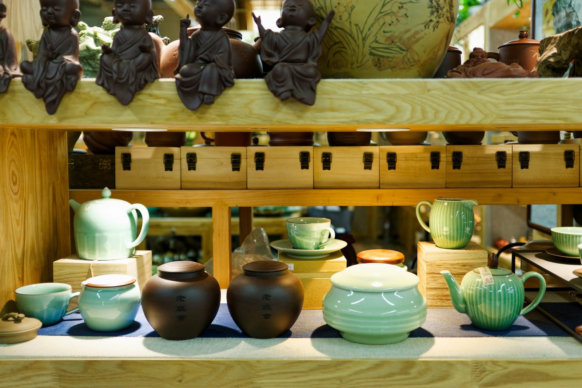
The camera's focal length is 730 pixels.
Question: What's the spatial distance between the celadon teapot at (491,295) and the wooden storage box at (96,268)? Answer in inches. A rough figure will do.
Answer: 26 in

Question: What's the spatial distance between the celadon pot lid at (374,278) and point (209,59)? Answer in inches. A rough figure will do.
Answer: 16 in

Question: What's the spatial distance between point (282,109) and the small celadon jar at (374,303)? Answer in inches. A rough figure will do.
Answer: 12 in

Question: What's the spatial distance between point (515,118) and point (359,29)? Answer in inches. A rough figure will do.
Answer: 10 in

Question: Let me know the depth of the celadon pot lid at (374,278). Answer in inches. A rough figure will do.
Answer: 43 in

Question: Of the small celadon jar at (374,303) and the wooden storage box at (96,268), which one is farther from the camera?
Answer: the wooden storage box

